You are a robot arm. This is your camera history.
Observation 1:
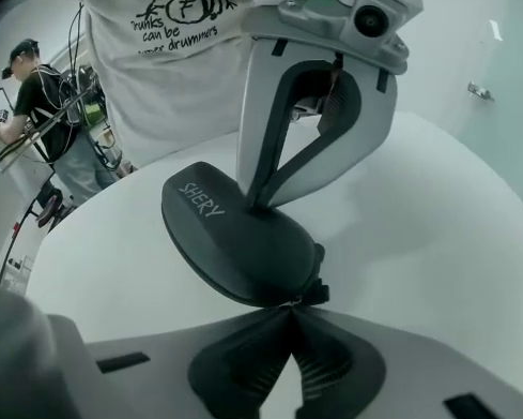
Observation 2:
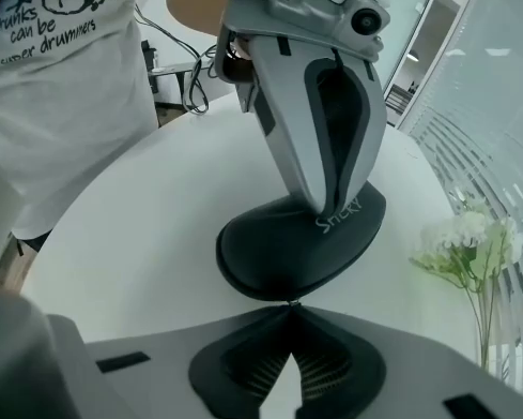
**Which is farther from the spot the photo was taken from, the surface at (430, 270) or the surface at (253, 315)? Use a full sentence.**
Comparing how far the surface at (430, 270) and the surface at (253, 315) are from the camera, the farther is the surface at (430, 270).

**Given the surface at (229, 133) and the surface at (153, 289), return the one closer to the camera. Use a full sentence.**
For the surface at (229, 133) versus the surface at (153, 289), closer to the camera is the surface at (153, 289).

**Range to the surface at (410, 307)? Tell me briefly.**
The surface at (410, 307) sits 9.7cm from the camera.

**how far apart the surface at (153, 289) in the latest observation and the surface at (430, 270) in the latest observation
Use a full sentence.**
Taking depth into account, the surface at (153, 289) in the latest observation and the surface at (430, 270) in the latest observation are 27.0cm apart.

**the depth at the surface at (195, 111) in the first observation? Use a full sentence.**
The surface at (195, 111) in the first observation sits 29.0cm from the camera.

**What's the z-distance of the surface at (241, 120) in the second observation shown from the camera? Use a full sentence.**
The distance between the lens and the surface at (241, 120) in the second observation shown is 29.8cm.

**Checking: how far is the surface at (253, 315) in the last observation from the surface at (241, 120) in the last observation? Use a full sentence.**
From the surface at (253, 315) in the last observation to the surface at (241, 120) in the last observation it is 31.7cm.

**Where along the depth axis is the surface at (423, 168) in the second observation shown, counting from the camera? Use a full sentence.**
The depth of the surface at (423, 168) in the second observation shown is 28.0cm.

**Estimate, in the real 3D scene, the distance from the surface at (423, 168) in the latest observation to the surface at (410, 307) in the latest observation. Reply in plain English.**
Straight-line distance, the surface at (423, 168) in the latest observation to the surface at (410, 307) in the latest observation: 37.4cm.

